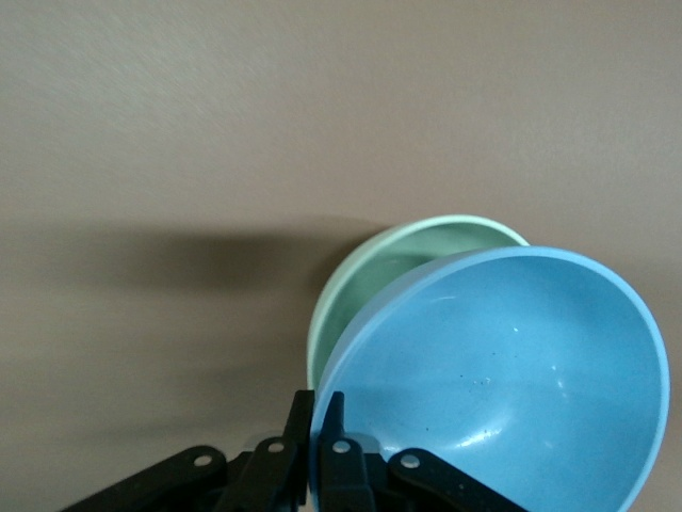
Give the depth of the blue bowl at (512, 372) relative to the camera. Maybe 0.161 m.
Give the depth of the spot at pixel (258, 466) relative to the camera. Maybe 0.107 m.
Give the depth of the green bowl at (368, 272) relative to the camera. Maybe 0.214 m.
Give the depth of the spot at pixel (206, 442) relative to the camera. Maybe 0.233 m.
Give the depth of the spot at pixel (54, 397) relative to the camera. Maybe 0.201 m.
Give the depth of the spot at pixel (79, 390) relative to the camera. Maybe 0.204 m.
